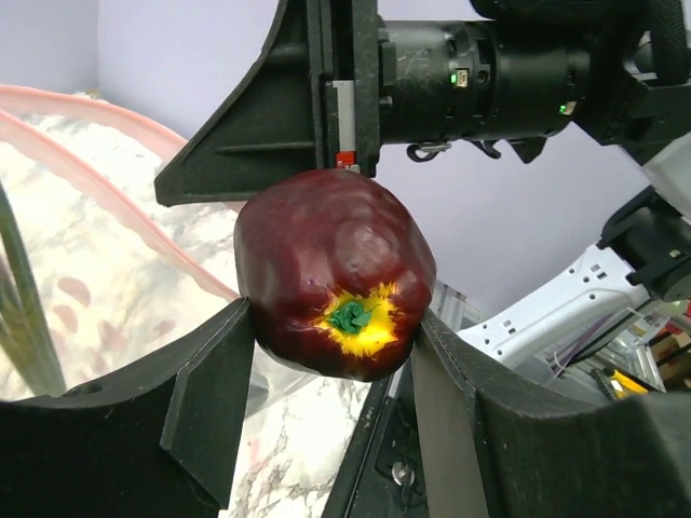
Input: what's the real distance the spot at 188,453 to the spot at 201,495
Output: I'd say 15 millimeters.
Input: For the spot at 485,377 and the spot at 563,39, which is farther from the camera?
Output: It's the spot at 563,39.
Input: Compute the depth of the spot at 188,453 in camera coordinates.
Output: Close to 86 millimeters.
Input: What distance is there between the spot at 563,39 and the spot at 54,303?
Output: I get 557 millimeters.
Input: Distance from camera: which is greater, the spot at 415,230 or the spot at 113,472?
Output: The more distant is the spot at 415,230.
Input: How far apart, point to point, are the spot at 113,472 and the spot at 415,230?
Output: Around 103 millimeters, point to point.
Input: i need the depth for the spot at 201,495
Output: 94 millimeters from the camera.
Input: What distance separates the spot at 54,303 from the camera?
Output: Looks like 493 millimeters.
